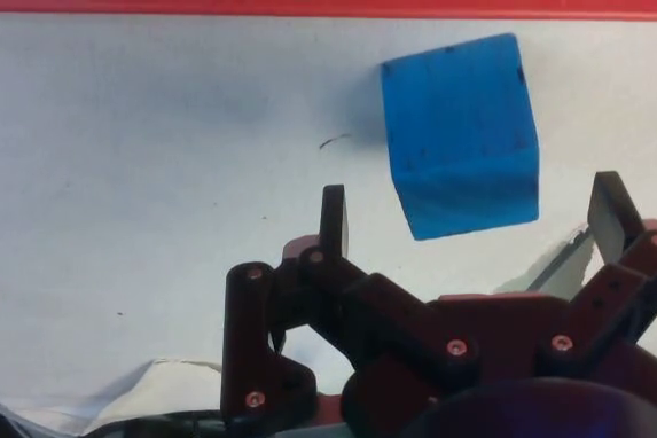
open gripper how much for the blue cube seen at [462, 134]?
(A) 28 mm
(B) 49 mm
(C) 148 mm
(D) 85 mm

B

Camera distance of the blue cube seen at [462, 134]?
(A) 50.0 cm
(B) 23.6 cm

B

